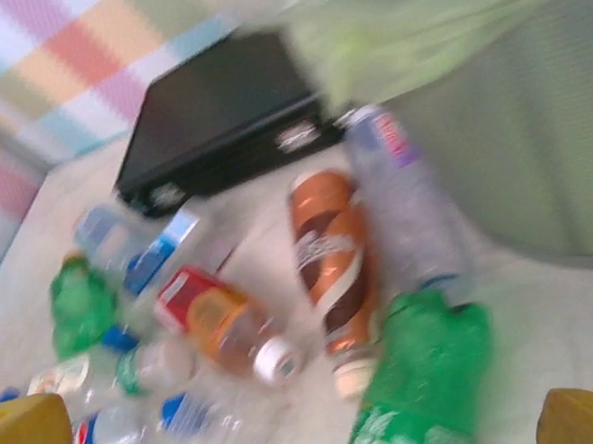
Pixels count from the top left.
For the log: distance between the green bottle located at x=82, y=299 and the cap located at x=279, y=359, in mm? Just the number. 260
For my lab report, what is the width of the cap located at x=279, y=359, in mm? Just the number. 32
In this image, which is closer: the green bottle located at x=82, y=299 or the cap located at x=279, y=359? cap
